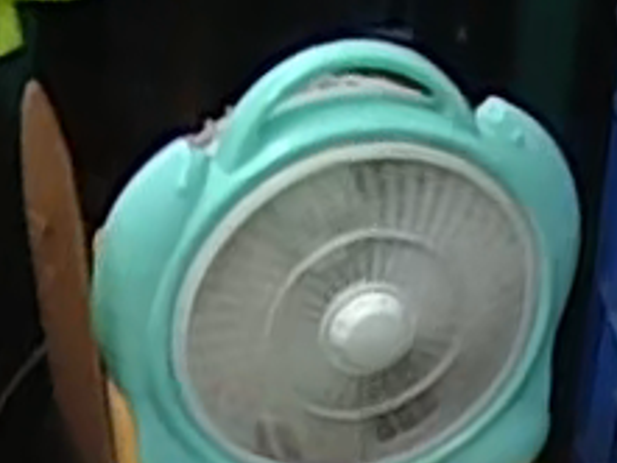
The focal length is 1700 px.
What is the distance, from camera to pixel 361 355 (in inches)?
32.18

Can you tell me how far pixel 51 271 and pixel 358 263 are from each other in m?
0.159

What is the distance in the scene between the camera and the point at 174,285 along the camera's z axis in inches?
31.24

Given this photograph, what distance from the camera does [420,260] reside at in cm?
80.6

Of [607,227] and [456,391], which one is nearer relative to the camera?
[456,391]

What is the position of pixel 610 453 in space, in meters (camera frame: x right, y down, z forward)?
(0.198, 0.147, 1.105)

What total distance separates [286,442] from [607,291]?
282 millimetres

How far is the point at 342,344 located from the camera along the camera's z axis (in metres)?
0.814

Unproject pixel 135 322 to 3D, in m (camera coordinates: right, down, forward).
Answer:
(-0.079, 0.042, 0.796)

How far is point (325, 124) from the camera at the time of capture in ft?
2.566

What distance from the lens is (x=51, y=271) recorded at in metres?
0.705

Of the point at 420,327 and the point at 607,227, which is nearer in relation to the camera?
the point at 420,327

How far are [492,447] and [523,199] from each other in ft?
0.467

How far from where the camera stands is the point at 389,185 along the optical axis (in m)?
0.793

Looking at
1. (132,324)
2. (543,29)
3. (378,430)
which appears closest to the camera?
(132,324)

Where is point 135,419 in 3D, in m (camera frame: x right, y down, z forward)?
(-0.081, 0.089, 0.821)

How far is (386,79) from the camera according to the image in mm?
796

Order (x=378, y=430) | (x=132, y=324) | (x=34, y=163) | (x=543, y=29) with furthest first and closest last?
(x=543, y=29)
(x=378, y=430)
(x=132, y=324)
(x=34, y=163)

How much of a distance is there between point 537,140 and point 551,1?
6.88 inches

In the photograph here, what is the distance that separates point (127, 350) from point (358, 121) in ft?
0.497

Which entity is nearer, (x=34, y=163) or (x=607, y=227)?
(x=34, y=163)

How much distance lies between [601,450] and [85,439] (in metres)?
0.464

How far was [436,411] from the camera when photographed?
87.5cm
